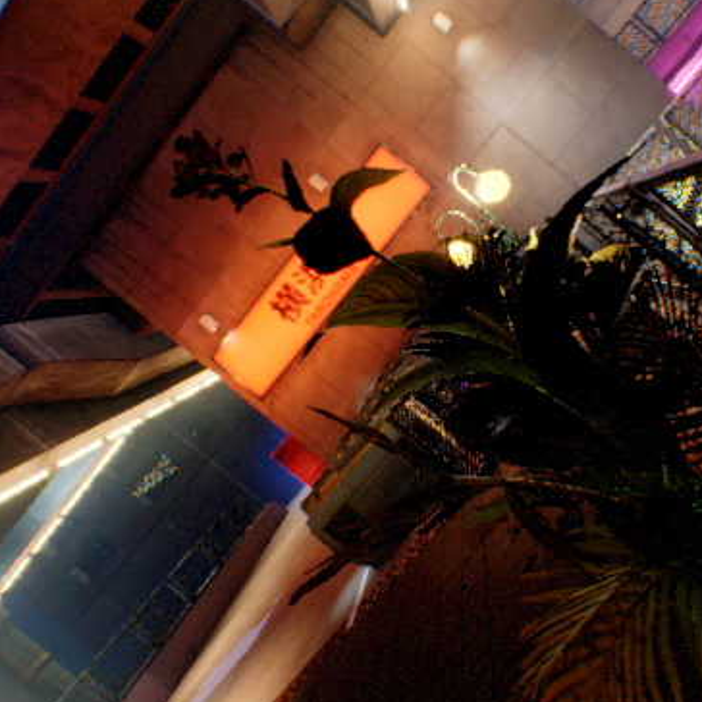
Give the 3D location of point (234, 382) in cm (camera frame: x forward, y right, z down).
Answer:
(1618, -283, 75)

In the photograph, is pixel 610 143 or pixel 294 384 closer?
pixel 610 143

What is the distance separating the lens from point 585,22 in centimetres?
1309

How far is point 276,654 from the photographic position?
957 centimetres

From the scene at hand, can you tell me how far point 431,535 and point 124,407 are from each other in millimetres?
14678

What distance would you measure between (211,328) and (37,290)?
478cm

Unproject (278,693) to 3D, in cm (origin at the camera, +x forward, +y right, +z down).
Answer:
(790, -81, 410)

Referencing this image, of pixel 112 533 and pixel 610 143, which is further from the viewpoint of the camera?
pixel 112 533

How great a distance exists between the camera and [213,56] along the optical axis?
48.8ft

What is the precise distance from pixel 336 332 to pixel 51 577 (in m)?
41.5

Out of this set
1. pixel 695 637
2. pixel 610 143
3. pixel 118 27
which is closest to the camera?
pixel 695 637

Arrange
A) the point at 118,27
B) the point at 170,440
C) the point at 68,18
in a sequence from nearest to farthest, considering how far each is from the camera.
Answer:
the point at 68,18
the point at 118,27
the point at 170,440

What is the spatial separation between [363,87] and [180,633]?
53.4 ft

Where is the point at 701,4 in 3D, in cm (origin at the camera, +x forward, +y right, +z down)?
(1613, 1014, -1004)

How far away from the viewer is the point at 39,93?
29.8ft

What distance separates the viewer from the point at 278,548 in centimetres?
2086

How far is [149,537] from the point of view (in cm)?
4585

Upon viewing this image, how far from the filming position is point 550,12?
13.2 m

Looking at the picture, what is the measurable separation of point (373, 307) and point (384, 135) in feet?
43.6

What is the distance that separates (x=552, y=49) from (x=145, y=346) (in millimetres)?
14403

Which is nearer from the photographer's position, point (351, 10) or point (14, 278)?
point (351, 10)

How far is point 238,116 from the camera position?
49.1ft

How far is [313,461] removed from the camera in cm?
1635
